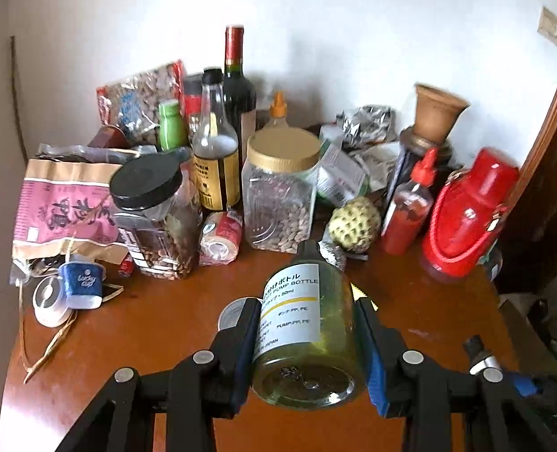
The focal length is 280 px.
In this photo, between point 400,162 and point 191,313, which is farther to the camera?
point 400,162

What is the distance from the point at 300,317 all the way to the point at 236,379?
31 mm

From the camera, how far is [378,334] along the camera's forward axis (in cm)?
8.4

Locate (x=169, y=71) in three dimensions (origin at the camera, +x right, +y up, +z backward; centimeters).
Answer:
(-24.0, 32.8, -48.3)

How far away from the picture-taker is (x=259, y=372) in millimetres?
83

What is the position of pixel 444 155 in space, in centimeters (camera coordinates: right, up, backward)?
(22.9, 10.3, -32.5)

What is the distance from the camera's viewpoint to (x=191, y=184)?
1.207ft

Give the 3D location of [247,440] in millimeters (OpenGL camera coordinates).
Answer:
(-39, -216, -215)

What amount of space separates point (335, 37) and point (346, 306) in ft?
1.73

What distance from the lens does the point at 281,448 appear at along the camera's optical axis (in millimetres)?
209

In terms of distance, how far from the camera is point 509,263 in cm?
130.2

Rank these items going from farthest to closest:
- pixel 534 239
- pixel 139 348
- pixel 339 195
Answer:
1. pixel 534 239
2. pixel 339 195
3. pixel 139 348

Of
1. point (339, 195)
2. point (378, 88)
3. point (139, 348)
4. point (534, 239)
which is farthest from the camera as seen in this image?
point (534, 239)

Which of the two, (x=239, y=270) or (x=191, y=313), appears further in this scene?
(x=239, y=270)

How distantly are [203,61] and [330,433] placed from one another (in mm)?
645

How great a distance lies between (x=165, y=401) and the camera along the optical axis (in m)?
0.07

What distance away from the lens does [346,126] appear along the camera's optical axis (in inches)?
20.38

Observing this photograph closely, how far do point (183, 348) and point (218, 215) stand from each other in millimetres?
185

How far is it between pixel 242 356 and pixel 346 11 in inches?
22.15

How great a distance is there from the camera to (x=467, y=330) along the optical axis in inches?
11.67

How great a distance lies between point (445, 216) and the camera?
1.047ft

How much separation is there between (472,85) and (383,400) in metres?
0.67

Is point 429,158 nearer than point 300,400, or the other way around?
point 300,400
